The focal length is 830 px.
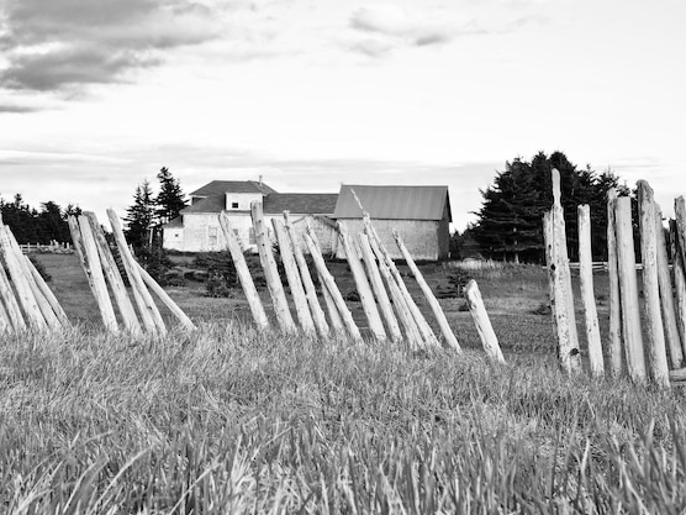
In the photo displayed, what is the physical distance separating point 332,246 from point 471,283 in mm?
39035

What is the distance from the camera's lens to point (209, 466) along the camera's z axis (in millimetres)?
2318

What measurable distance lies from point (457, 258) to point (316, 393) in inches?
1734

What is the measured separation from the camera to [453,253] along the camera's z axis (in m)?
48.7

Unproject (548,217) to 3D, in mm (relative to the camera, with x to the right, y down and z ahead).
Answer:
(1703, -327, 6858)

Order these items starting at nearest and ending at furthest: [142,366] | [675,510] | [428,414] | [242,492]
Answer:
[675,510] < [242,492] < [428,414] < [142,366]

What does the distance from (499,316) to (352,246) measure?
322 inches

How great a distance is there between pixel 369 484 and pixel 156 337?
14.6 ft

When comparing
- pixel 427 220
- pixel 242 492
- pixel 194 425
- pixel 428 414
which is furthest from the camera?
pixel 427 220

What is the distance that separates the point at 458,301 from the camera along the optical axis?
19861mm

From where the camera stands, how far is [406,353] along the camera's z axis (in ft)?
21.7

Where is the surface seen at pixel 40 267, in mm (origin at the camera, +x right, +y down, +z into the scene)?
(-7673, 250, 20876)

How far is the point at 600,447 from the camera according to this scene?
3452 millimetres

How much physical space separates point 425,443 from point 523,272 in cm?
2494

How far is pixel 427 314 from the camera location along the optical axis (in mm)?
16729

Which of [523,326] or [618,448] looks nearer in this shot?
[618,448]

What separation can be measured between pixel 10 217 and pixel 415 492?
70329 millimetres

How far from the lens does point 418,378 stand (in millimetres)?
4901

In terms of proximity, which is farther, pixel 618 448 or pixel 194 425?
pixel 194 425

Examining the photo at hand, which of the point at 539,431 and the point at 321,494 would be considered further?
the point at 539,431

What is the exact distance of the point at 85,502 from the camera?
2293 millimetres

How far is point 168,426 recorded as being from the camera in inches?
135

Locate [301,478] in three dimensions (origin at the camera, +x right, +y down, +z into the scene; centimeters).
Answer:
(-12, 64, 238)
